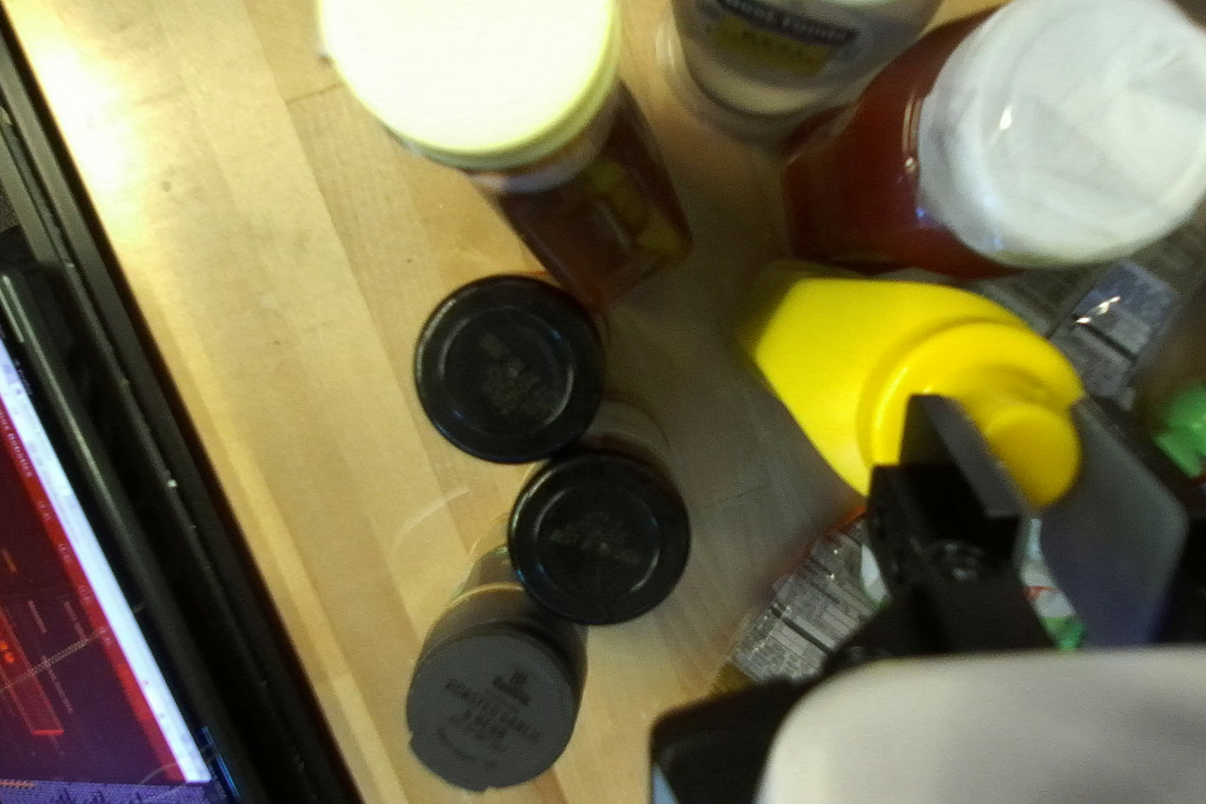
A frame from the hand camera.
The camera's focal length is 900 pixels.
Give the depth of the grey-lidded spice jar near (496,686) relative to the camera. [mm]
The grey-lidded spice jar near (496,686) sits about 217 millimetres away.
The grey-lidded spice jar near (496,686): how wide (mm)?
Approximately 42 millimetres.
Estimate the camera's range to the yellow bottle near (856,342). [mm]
185 millimetres.
